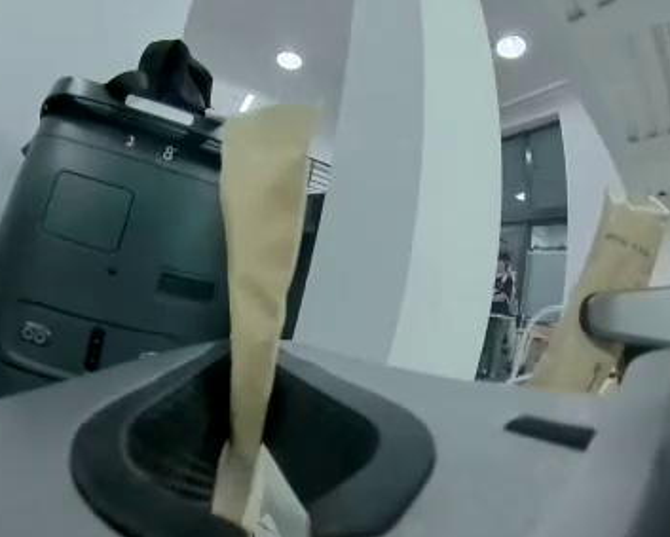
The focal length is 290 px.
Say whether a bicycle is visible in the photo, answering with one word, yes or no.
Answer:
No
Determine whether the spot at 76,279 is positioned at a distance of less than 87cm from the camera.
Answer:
Yes
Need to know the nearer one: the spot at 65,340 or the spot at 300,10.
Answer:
The spot at 65,340
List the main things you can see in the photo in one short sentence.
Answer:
There is a dark machine-like case with a black strap or cloth on top, two tan paper-like packets, a grey surface with a black-rimmed opening, a pale pillar, ceiling lights and a person in the background.
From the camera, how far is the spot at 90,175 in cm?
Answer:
36.5cm
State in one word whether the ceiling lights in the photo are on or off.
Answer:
On
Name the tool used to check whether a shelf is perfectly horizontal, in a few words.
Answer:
A spirit level
